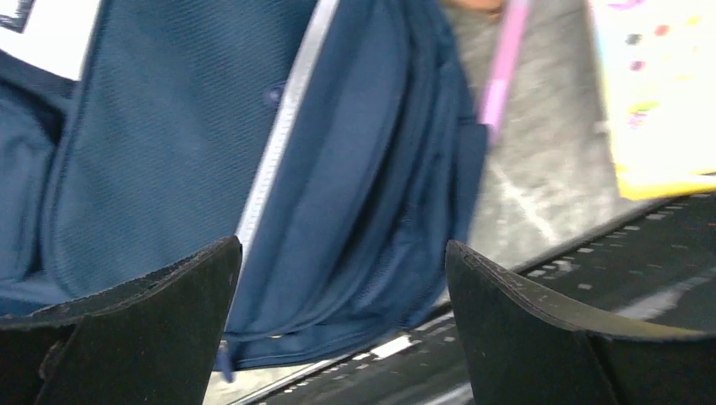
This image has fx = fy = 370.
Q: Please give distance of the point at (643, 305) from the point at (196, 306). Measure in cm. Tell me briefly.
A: About 34.4 cm, straight-line.
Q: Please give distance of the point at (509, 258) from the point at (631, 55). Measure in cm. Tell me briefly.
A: About 16.2 cm, straight-line.
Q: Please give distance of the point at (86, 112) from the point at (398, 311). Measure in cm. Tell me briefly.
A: About 22.0 cm, straight-line.
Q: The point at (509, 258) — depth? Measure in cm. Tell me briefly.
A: Somewhere near 29.6 cm.
